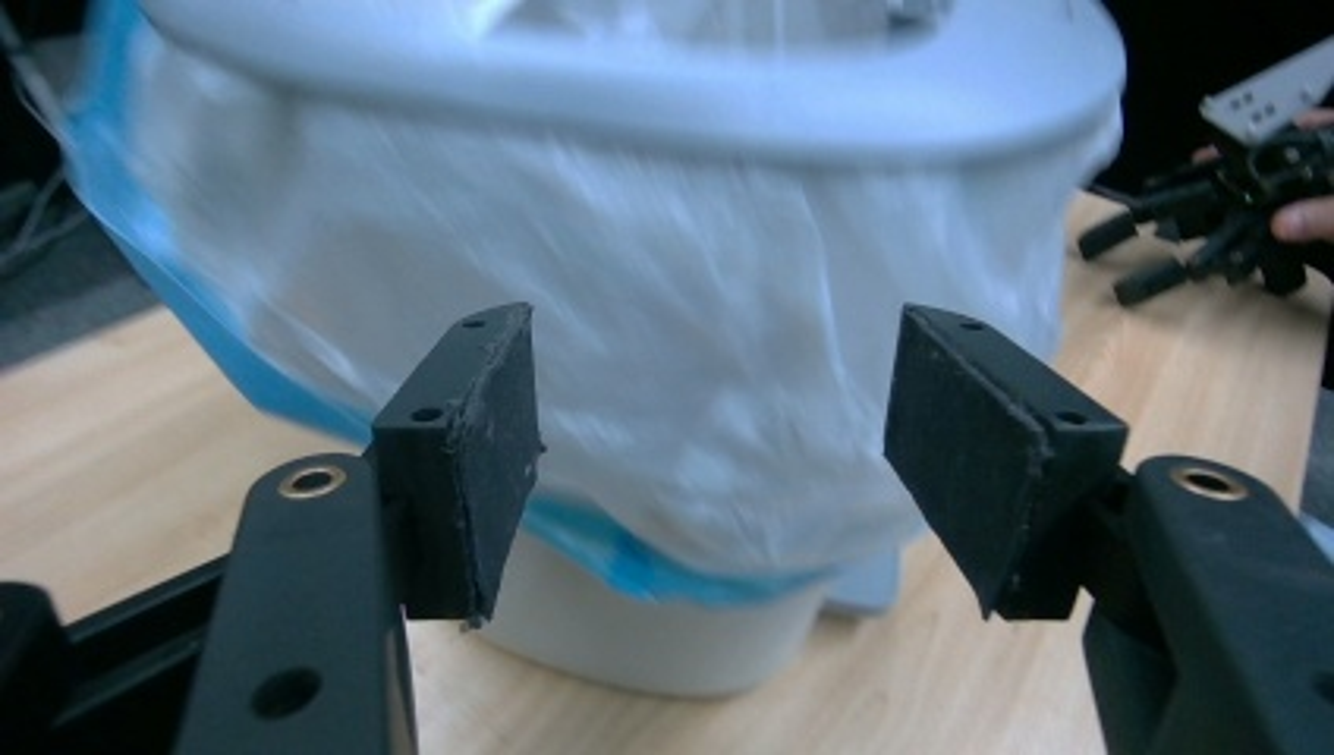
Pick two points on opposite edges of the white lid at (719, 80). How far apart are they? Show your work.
Real span ≈ 15.4 cm
Opposite edges: (269, 80), (1121, 80)
Span in the image = 1121 − 269 = 852 px
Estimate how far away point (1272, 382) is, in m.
0.440
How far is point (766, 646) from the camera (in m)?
0.262
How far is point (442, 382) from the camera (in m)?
0.082
